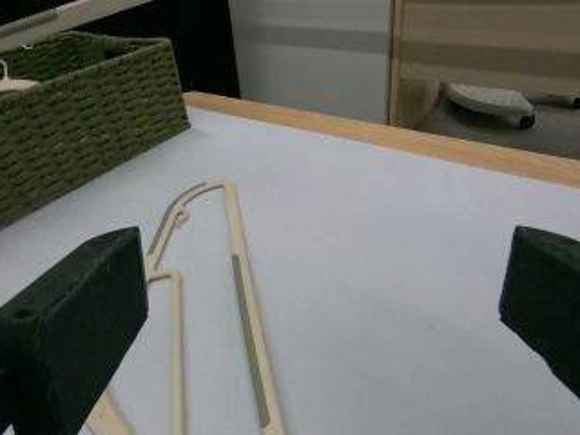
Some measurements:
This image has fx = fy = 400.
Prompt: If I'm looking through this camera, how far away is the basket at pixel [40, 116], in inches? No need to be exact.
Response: 16 inches, roughly.

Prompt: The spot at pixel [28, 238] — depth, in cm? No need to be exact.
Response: I'd estimate 39 centimeters.

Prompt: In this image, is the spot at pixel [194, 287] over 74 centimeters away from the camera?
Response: No

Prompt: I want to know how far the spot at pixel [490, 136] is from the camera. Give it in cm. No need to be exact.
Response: Its depth is about 169 centimeters.

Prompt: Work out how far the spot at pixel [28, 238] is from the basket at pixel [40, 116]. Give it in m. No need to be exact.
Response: Roughly 0.13 meters.

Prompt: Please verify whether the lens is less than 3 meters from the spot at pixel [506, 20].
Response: Yes

